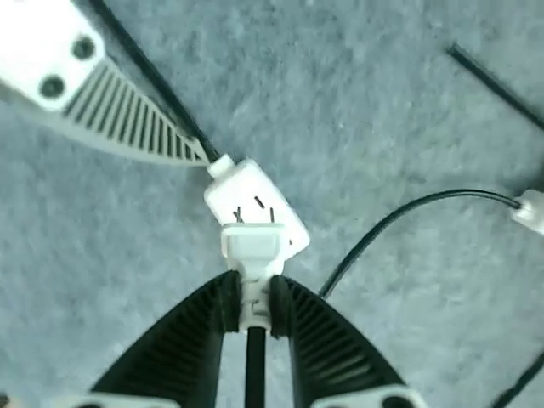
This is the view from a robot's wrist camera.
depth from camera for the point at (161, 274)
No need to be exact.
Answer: 8 inches
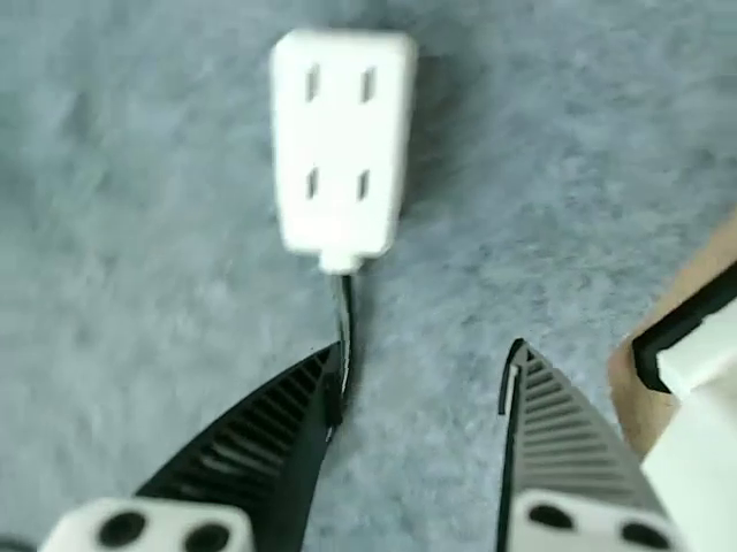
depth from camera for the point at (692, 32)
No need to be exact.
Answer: 5 inches
